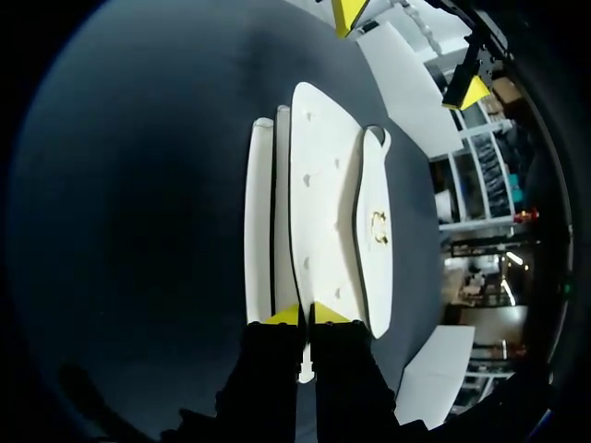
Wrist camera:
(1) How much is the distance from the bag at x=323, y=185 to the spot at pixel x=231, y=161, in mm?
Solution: roughly 76 millimetres
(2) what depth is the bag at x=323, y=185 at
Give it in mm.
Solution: Around 124 millimetres.
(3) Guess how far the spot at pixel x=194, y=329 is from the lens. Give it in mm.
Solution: I'd estimate 107 millimetres.
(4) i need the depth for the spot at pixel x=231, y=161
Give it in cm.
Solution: The camera is 14.0 centimetres from the spot at pixel x=231, y=161.
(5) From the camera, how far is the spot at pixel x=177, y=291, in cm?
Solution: Maybe 10.5 centimetres.
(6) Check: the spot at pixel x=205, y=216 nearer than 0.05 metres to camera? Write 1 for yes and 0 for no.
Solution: 0
